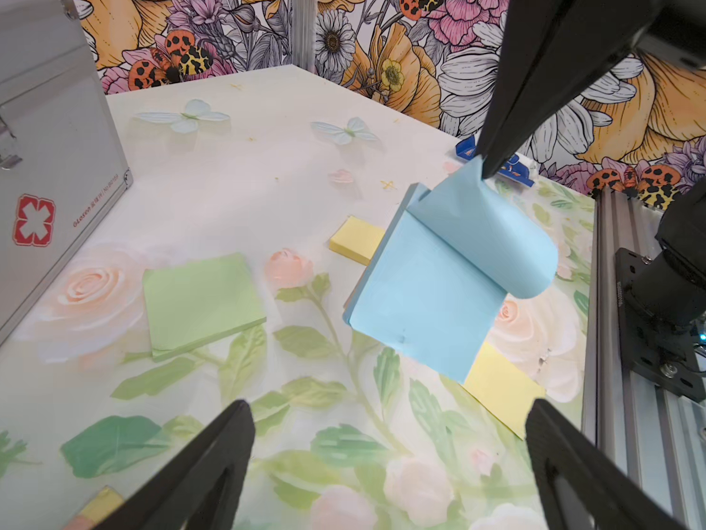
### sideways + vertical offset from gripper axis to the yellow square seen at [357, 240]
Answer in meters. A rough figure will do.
0.04 left; 0.07 down

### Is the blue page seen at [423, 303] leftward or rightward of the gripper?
right

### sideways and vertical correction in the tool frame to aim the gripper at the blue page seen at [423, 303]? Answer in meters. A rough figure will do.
0.02 right; 0.02 down

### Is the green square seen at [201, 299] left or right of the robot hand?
left

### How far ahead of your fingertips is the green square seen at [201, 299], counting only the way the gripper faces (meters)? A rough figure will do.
0.15

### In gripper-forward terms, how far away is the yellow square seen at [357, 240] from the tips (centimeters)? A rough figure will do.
25

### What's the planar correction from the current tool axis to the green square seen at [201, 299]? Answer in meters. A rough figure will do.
0.16 left; 0.07 down

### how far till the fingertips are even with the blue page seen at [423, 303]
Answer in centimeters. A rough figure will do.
8

